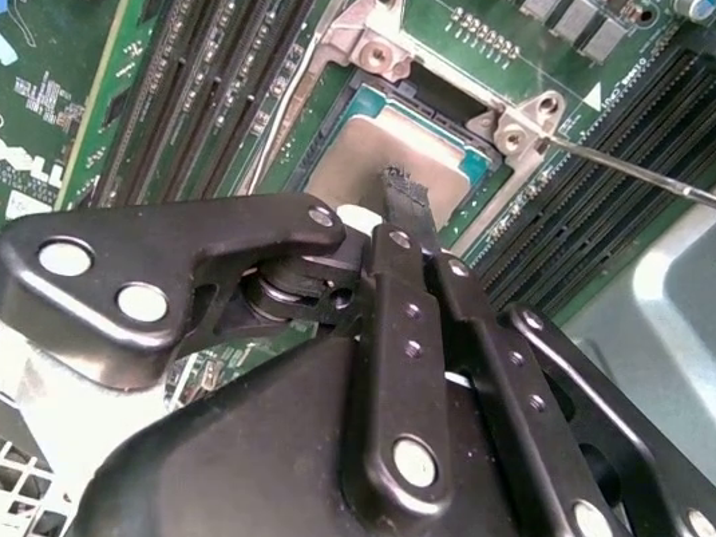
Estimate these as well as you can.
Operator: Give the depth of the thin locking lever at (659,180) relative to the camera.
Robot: approximately 11.3cm
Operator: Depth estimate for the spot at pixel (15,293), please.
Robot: approximately 6.5cm
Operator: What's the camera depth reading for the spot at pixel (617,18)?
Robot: approximately 13.5cm
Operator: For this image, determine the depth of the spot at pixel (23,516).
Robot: approximately 23.4cm
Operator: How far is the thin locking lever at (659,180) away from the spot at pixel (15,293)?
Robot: approximately 11.9cm
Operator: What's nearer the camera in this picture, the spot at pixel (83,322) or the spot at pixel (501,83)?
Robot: the spot at pixel (83,322)
